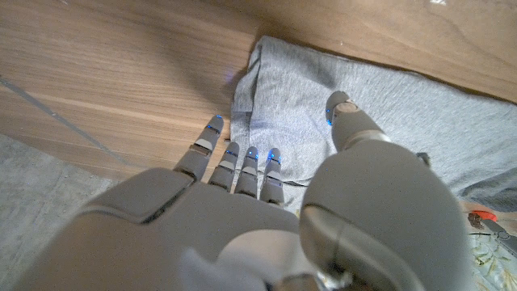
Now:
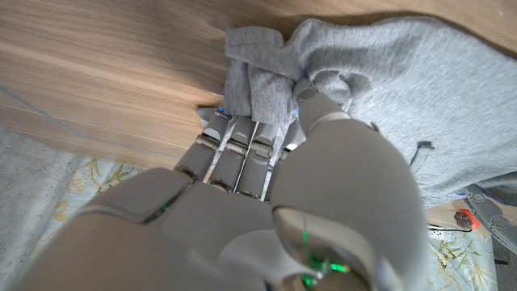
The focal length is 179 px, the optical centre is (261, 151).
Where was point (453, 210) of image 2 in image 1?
[466, 212]
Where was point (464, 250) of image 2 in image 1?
[491, 255]
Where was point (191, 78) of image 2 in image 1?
[231, 119]
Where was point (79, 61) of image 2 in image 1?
[151, 113]
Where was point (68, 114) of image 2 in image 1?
[124, 148]
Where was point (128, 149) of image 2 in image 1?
hidden
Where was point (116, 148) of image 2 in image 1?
hidden
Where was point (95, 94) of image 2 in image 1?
[153, 132]
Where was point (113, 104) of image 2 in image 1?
[164, 139]
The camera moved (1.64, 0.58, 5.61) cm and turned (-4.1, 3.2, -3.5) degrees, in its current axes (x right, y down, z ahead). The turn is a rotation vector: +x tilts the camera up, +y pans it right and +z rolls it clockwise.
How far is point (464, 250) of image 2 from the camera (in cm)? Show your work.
In image 1: (491, 255)
Lens distortion: small, but non-square pixels can throw off triangulation
Depth by eye ≈ 77.8 cm
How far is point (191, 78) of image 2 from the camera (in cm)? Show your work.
In image 1: (231, 119)
Lens distortion: small
Without the rotation = (231, 119) rotated by (4.1, -3.2, 3.5) degrees = (223, 103)
Parallax in x = 223 − 191 = 32 px
Pixels from centre = 223 − 261 = -38 px
Depth = (focal length × move right − pixels from centre × move ahead) ÷ parallax = (179 × 1.64 − (-38) × 5.61) ÷ 32 = (293.56 − (-213.18)) ÷ 32 = 506.74 ÷ 32 = 15.8 cm
